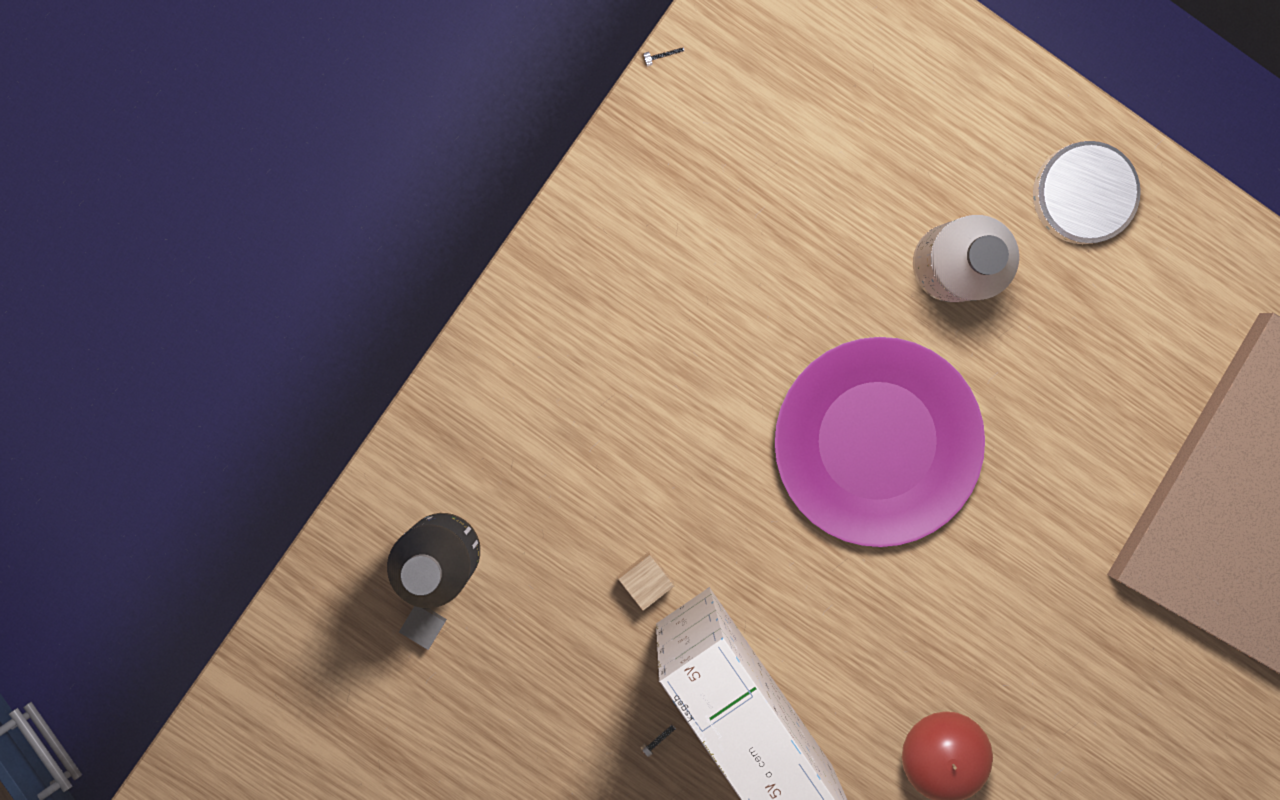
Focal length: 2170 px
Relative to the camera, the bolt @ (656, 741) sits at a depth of 1.84m.
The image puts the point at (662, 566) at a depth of 1.85m.
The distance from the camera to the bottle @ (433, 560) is 1.66m.
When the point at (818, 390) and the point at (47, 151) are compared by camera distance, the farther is the point at (47, 151).
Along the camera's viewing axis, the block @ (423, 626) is 1.83m out.
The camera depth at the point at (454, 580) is 1.70m.
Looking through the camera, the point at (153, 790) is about 1.85m away.
